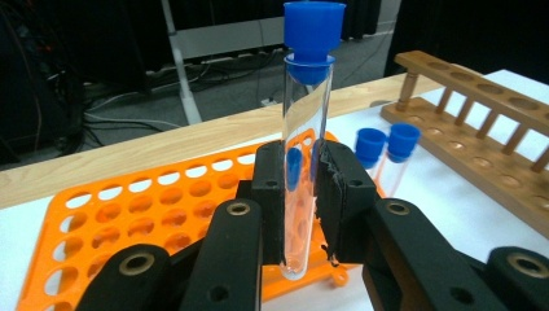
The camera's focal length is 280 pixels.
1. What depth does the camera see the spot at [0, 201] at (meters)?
0.302 meters
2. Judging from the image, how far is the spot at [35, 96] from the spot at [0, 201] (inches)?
41.5 inches
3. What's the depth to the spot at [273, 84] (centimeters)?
183.6 centimeters
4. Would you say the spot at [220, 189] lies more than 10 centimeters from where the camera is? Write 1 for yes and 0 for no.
1
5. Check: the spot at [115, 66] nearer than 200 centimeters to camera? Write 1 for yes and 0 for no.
1
